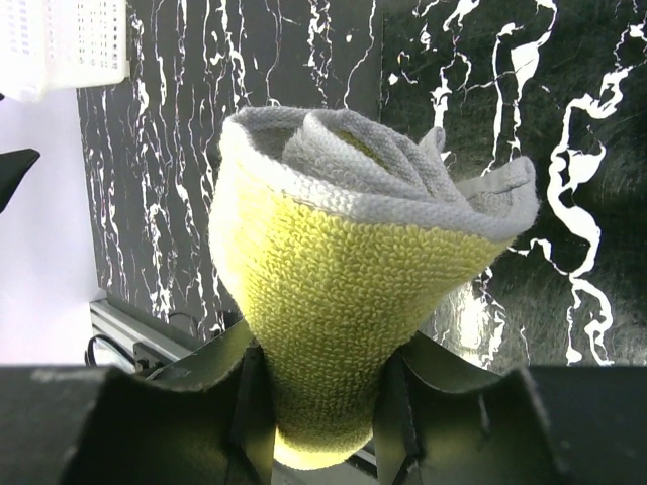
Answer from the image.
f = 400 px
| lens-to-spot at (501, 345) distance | 9.1 inches |
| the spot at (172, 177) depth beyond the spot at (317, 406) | 14.2 inches |
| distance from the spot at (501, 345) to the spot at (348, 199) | 7.9 inches |
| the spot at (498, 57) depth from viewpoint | 8.3 inches |
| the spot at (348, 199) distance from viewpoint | 2.7 inches |
